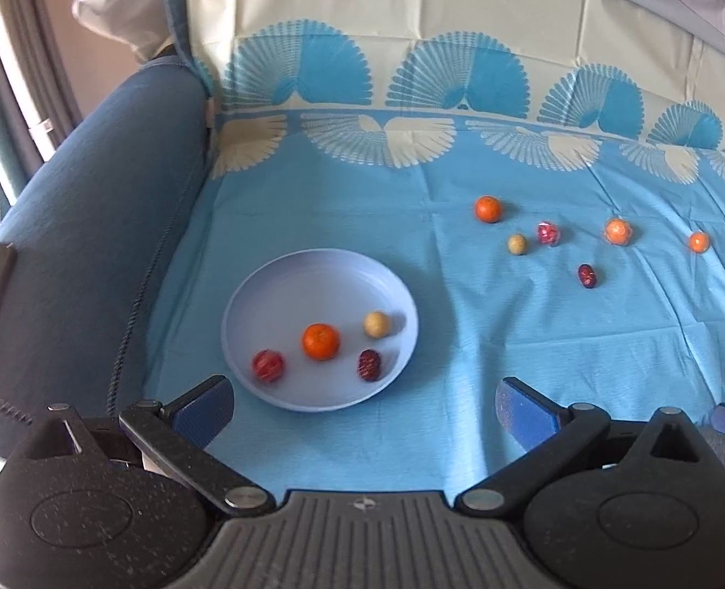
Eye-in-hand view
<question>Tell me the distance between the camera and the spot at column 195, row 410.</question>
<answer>0.109 m</answer>
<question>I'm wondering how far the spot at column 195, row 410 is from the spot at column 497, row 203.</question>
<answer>0.499 m</answer>
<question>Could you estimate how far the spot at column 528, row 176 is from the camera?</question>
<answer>0.599 m</answer>
